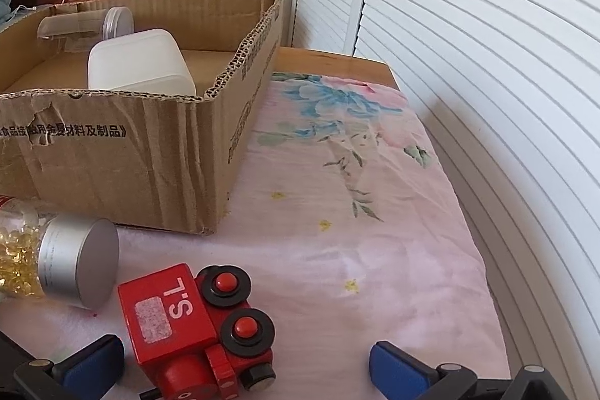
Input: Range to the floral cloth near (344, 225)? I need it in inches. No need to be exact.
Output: 8 inches
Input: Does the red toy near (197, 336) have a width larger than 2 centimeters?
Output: yes
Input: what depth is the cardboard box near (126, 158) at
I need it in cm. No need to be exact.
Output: 15 centimeters
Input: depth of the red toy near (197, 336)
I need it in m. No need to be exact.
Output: 0.13 meters
